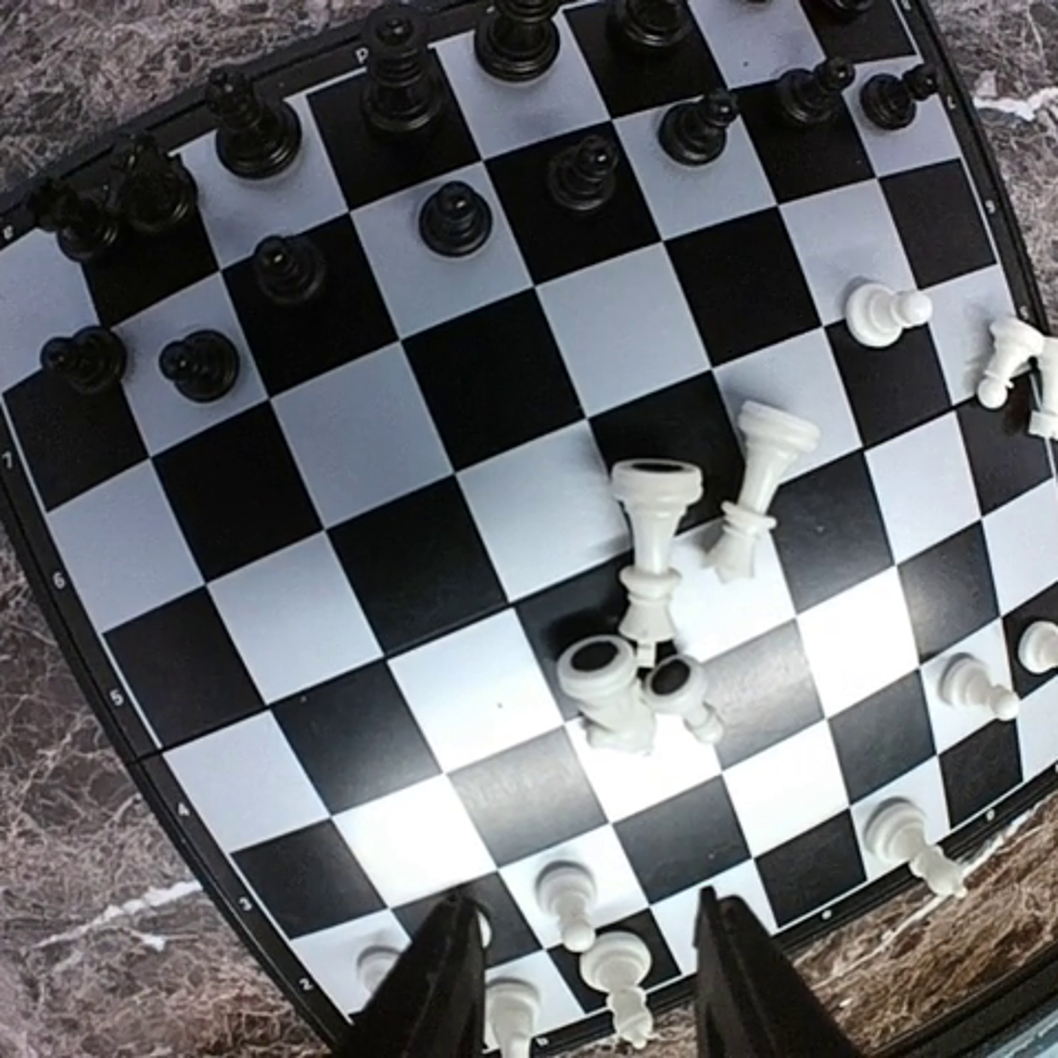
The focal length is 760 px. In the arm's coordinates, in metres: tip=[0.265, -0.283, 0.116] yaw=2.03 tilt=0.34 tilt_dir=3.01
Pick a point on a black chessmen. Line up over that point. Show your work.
Black chessmen: pixel (261, 133)
Going straight down, the gripper lands at: (517, 714)
Gap right in the image ≈ -0.052 m
Gap up in the image ≈ 0.133 m
Image right, in the arm's axes = (cos(yaw), sin(yaw)) = (cos(2.03), sin(2.03)) = (-0.443, 0.896)
Image up, in the arm's axes = (-sin(yaw), cos(yaw)) = (-0.896, -0.443)
Move = gap right × image right + gap up × image up = -0.052 × (-0.443, 0.896) + 0.133 × (-0.896, -0.443) = (-0.096, -0.106) m
New position = tip + move = (0.265, -0.283) + (-0.096, -0.106) = (0.169, -0.389) m
Distance to move = √((-0.096)² + (-0.106)²) = 0.143 m
Lined up to begin with (within 0.02 m)? 0.143 ≥ 0.02, so no
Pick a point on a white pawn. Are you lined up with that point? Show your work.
White pawn: pixel (878, 309)
Going straight down, the gripper lands at: (517, 714)
Gap right in the image ≈ 0.089 m
Gap up in the image ≈ 0.095 m
Image right, in the arm's axes = (cos(yaw), sin(yaw)) = (cos(2.03), sin(2.03)) = (-0.443, 0.896)
Image up, in the arm's axes = (-sin(yaw), cos(yaw)) = (-0.896, -0.443)
Move = gap right × image right + gap up × image up = 0.089 × (-0.443, 0.896) + 0.095 × (-0.896, -0.443) = (-0.125, 0.038) m
New position = tip + move = (0.265, -0.283) + (-0.125, 0.038) = (0.140, -0.245) m
Distance to move = √((-0.125)² + 0.038²) = 0.131 m
Lined up (within 0.02 m)? 0.131 ≥ 0.02, so no
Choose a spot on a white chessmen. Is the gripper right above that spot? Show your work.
White chessmen: pixel (779, 439)
Going straight down, the gripper lands at: (517, 714)
Gap right in the image ≈ 0.057 m
Gap up in the image ≈ 0.063 m
Image right, in the arm's axes = (cos(yaw), sin(yaw)) = (cos(2.03), sin(2.03)) = (-0.443, 0.896)
Image up, in the arm's axes = (-sin(yaw), cos(yaw)) = (-0.896, -0.443)
Move = gap right × image right + gap up × image up = 0.057 × (-0.443, 0.896) + 0.063 × (-0.896, -0.443) = (-0.082, 0.023) m
New position = tip + move = (0.265, -0.283) + (-0.082, 0.023) = (0.183, -0.260) m
Distance to move = √((-0.082)² + 0.023²) = 0.085 m
Lined up (within 0.02 m)? 0.085 ≥ 0.02, so no
